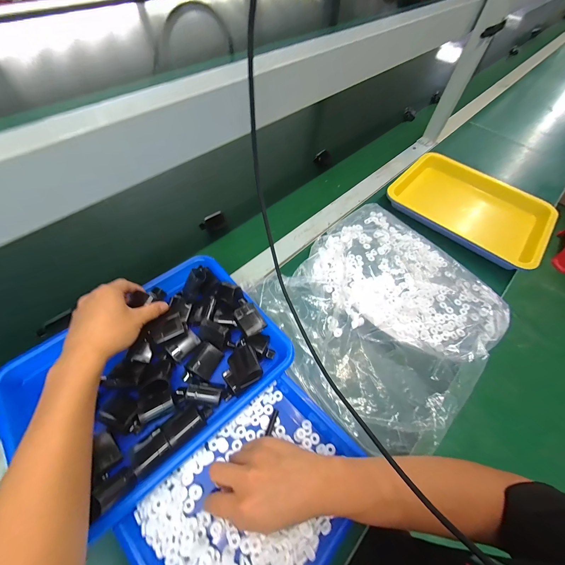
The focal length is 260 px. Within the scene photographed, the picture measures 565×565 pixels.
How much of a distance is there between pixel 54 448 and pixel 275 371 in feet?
0.753

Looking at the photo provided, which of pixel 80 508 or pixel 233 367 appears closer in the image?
pixel 80 508

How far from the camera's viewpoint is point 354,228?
1.924 feet

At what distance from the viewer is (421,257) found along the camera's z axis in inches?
21.65

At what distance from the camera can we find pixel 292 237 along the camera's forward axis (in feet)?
1.891

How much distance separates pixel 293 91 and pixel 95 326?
0.860 metres

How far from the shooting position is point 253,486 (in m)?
0.273

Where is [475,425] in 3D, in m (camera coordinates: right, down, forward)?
(0.907, 0.674, 1.234)

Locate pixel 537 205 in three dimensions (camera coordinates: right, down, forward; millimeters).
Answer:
(620, -188, 638)

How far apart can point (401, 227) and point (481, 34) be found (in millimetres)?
531

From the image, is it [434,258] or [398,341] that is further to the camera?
[434,258]

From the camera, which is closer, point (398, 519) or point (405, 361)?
point (398, 519)

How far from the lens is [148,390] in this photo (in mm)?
324

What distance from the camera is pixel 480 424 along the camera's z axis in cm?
123.6

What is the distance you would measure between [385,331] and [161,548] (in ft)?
1.336

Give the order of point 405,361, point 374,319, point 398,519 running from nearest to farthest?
point 398,519
point 405,361
point 374,319

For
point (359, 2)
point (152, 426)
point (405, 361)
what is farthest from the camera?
point (359, 2)

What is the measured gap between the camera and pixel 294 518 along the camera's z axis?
26.6cm

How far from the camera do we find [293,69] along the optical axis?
76.5 cm

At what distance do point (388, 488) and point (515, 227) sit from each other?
72.1 centimetres

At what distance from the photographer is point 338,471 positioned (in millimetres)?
290

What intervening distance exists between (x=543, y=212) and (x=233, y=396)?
0.805 metres

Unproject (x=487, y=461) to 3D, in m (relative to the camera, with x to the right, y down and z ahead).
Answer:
(0.917, 0.800, 1.175)
